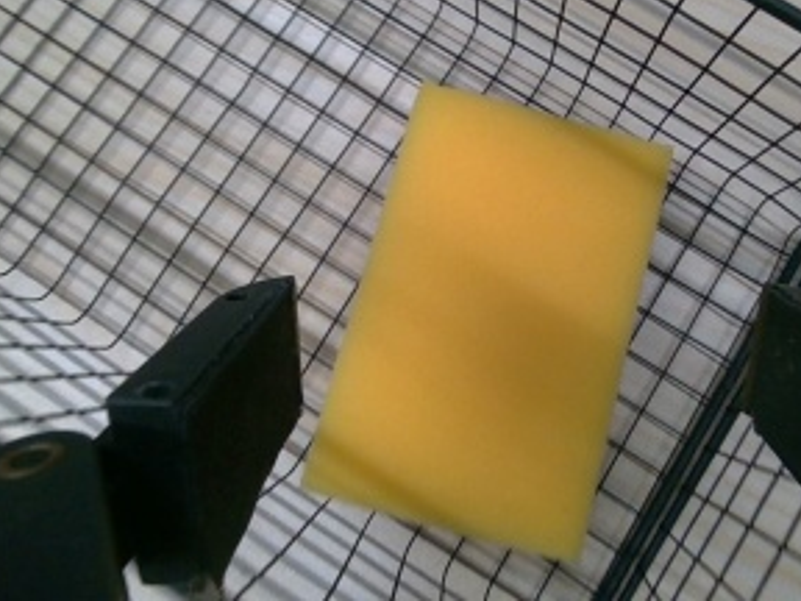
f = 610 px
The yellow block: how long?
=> About 10.3 cm.
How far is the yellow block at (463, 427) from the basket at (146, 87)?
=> About 14.7 cm.
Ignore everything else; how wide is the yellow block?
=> About 6.6 cm.
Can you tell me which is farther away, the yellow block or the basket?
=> The basket.
